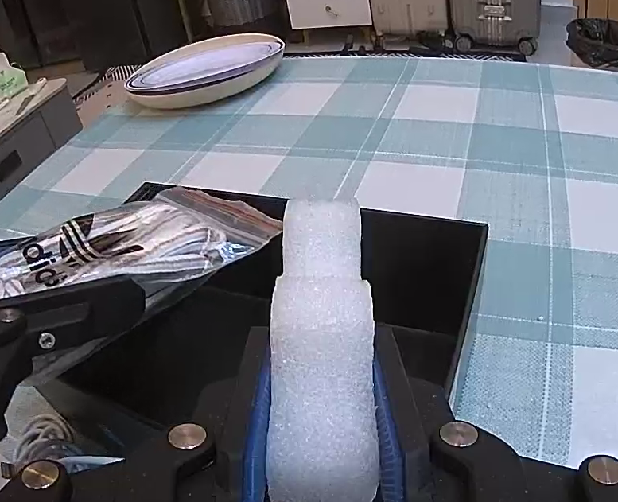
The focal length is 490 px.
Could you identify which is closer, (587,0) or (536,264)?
(536,264)

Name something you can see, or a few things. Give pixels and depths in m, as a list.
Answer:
- white foam block [320,350]: 0.107 m

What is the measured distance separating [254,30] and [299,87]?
1648 mm

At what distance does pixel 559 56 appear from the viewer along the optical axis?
60.40 inches

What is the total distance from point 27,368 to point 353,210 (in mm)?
105

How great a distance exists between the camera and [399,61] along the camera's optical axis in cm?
52.1

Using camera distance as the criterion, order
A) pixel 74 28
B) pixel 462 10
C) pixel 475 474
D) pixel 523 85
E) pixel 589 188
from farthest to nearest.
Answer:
pixel 74 28, pixel 462 10, pixel 523 85, pixel 589 188, pixel 475 474

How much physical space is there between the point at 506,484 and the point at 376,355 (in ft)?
0.153

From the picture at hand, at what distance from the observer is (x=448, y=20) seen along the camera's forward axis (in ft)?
5.400

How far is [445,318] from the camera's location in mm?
218

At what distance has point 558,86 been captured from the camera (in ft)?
1.405

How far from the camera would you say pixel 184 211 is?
18.4 cm

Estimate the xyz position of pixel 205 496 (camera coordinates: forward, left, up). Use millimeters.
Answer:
(71, 17, -40)

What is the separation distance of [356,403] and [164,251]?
3.63 inches

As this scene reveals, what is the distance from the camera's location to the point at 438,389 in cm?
9.7

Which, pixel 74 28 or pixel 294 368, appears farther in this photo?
pixel 74 28

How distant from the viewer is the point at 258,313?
0.257 metres

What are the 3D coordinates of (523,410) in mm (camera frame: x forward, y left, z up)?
(198, -96, -73)
